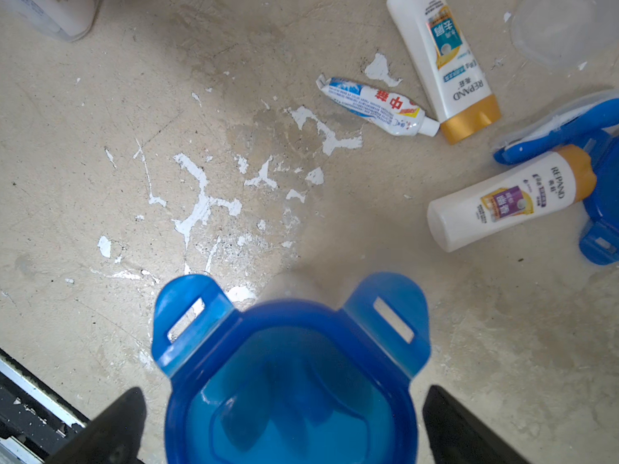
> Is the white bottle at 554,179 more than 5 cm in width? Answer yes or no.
no
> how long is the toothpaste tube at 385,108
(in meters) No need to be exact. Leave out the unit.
0.09
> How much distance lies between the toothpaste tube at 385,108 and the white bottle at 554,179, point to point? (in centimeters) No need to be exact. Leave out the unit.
13
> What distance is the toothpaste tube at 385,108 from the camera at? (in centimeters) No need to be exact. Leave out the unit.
22
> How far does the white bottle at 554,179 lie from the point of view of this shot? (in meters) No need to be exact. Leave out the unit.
0.21
